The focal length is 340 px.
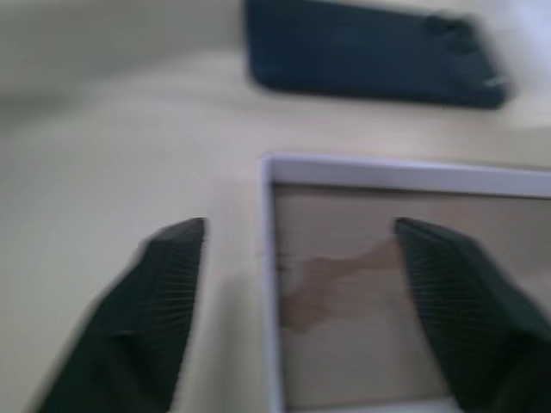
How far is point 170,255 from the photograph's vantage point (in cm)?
7.3

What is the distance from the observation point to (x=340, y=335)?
0.412ft

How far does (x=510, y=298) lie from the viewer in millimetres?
62

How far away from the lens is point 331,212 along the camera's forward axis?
0.491 ft

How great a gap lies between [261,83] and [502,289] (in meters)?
0.15

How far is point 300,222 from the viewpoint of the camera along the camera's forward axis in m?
0.14

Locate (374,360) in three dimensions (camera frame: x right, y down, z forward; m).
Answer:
(0.037, 0.056, 0.123)

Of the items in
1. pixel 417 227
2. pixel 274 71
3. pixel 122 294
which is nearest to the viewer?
pixel 122 294

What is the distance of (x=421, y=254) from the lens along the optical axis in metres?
0.09

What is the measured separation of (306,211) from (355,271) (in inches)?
1.27

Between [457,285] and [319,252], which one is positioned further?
[319,252]

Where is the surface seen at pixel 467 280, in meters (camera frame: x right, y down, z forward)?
(0.040, 0.015, 0.068)

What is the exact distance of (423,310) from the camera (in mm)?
82

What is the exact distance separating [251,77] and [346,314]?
13.1cm

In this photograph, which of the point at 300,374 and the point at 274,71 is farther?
the point at 274,71

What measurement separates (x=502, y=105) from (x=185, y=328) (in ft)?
0.79

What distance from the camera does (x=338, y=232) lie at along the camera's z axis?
0.478 ft

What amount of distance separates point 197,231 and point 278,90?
4.61 inches

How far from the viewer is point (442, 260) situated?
76 millimetres

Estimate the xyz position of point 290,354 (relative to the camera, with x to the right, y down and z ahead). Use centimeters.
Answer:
(0.7, 5.1, 11.8)

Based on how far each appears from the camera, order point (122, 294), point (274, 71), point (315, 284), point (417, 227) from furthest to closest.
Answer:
point (274, 71), point (315, 284), point (417, 227), point (122, 294)

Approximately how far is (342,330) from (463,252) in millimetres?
67

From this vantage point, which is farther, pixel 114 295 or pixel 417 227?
pixel 417 227
